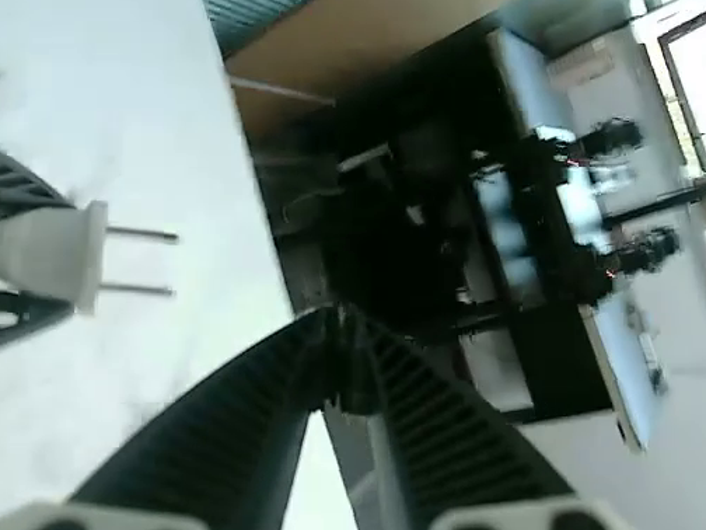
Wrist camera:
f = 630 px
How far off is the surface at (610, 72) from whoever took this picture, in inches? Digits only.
73.2
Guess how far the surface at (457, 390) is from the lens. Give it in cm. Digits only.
10.6
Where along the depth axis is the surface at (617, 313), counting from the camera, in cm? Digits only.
154.5
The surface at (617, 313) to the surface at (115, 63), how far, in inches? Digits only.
52.9
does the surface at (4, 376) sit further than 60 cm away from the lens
No
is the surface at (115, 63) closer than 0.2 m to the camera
No
